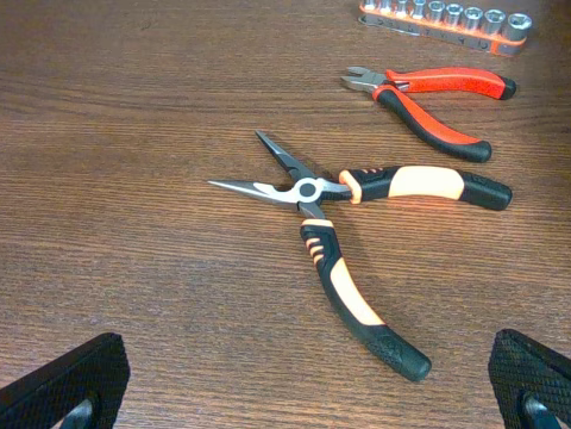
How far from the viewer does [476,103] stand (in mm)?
245

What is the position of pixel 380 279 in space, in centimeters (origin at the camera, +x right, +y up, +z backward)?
(4.9, -3.4, -19.7)

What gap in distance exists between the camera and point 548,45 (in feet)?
0.862

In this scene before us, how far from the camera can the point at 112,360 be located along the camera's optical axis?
0.092 metres

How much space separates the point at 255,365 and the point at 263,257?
0.055m

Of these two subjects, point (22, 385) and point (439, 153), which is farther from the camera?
point (439, 153)

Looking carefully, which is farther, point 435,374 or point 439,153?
point 439,153

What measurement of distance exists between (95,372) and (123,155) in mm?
202

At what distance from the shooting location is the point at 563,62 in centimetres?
25.3

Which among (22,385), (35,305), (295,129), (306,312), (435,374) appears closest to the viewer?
(22,385)

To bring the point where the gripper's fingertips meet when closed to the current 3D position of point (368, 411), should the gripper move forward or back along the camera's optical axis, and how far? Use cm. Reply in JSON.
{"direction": "forward", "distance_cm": 7.4}

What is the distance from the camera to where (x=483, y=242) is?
199mm

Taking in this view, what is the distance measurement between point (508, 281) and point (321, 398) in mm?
109

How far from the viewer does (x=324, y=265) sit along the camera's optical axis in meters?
0.188

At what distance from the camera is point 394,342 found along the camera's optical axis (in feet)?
0.546

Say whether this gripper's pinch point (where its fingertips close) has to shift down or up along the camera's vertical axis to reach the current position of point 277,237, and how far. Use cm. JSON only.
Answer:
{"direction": "up", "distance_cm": 2.1}

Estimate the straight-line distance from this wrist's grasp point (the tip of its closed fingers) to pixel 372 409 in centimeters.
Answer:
9.7

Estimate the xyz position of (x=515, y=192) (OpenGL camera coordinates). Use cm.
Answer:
(13.1, 1.3, -21.0)

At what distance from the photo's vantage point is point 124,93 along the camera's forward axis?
0.293 m

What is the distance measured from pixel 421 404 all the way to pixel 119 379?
0.430 ft

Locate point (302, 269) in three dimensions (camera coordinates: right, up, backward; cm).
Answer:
(1.0, -2.9, -20.5)

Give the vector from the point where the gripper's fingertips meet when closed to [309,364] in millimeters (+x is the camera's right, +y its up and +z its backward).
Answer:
(6, -37, -87)

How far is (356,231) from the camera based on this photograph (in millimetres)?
212

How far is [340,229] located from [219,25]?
8.33 inches

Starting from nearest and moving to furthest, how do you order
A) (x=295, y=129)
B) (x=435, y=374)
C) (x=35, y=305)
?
(x=435, y=374) → (x=35, y=305) → (x=295, y=129)

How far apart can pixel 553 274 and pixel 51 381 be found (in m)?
0.211

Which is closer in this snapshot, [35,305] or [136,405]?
[136,405]
